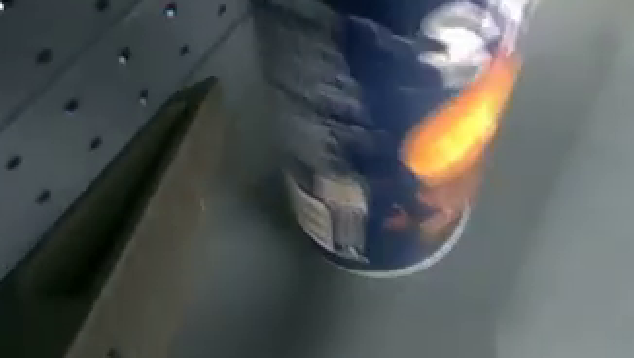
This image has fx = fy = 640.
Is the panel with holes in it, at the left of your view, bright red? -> No, it's grey.
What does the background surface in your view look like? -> Plain, smooth and grey.
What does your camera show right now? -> A blurry close-up shows a dark blue can with an orange and white design over a plain grey surface, with a grey panel full of holes and a brownish edge to its left.
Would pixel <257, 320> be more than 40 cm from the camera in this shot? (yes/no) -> No.
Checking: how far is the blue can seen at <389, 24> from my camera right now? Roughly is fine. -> 12 cm, roughly.
